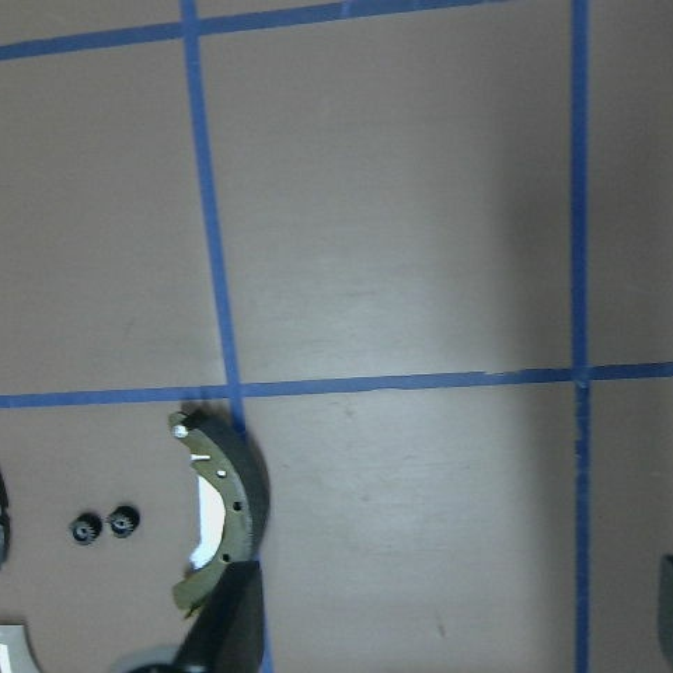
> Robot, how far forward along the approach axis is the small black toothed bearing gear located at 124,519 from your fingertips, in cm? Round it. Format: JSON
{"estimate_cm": 31}
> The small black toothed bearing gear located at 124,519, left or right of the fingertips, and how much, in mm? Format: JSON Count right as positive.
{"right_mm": -222}
